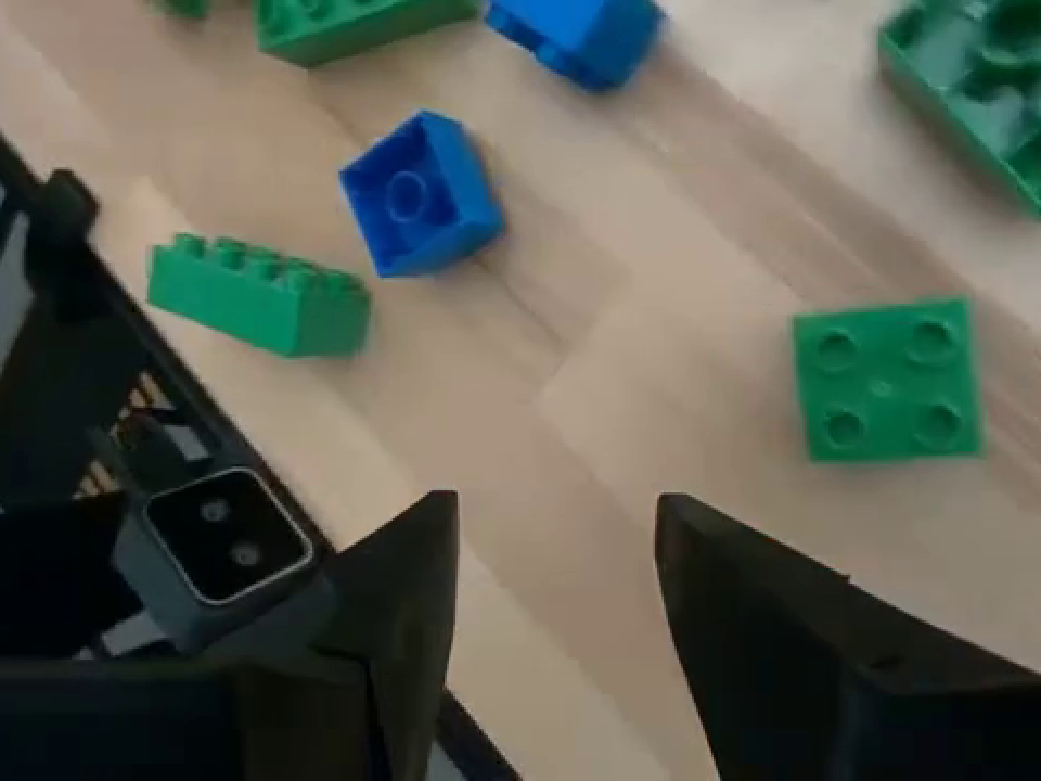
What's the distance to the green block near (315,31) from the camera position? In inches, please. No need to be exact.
About 8 inches from the camera.
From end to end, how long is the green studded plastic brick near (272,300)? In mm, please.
69 millimetres or so.
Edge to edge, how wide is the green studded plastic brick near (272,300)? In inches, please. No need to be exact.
Approximately 1 inch.
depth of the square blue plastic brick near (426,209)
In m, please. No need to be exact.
It's roughly 0.18 metres from the lens.
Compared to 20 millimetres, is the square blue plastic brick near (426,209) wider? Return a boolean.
True
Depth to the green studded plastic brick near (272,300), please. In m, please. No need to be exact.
About 0.20 metres from the camera.
